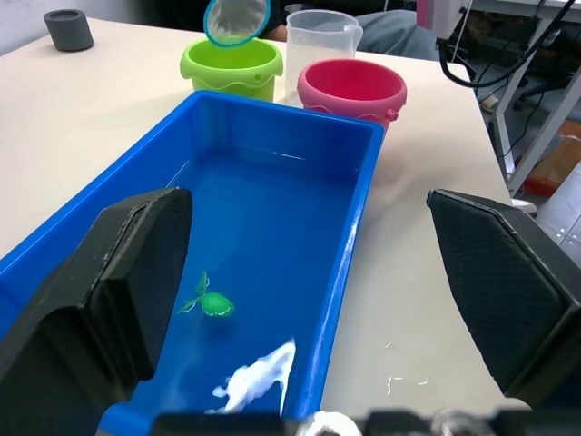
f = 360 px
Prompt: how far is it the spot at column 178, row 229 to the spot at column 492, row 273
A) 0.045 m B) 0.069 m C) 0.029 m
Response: B)

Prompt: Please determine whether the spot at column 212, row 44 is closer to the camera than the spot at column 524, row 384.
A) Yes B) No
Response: B)

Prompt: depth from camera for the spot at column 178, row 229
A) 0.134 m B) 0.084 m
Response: B)

